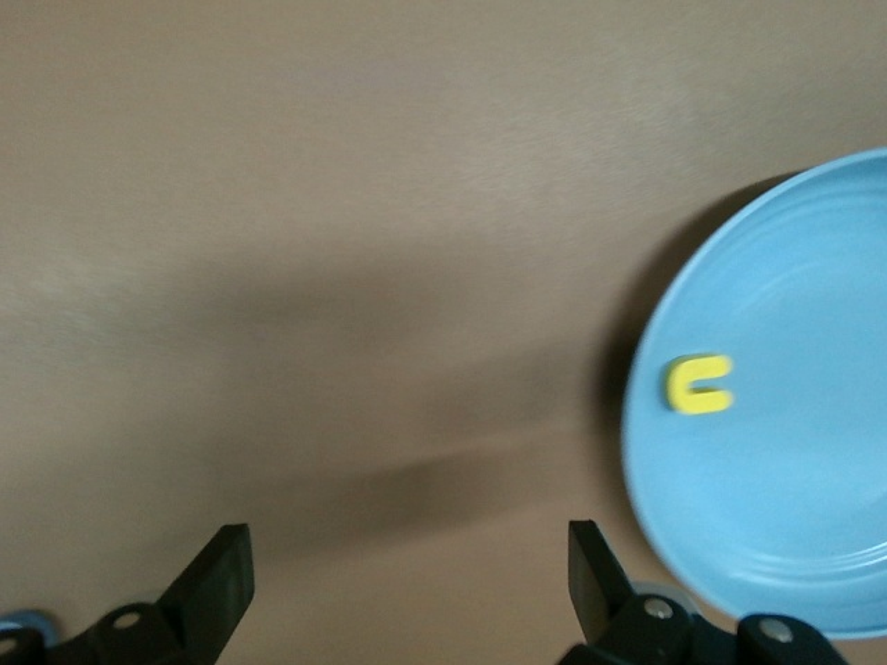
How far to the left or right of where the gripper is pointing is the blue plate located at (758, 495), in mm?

right by 147 mm

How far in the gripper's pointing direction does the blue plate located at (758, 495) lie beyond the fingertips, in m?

0.064 m

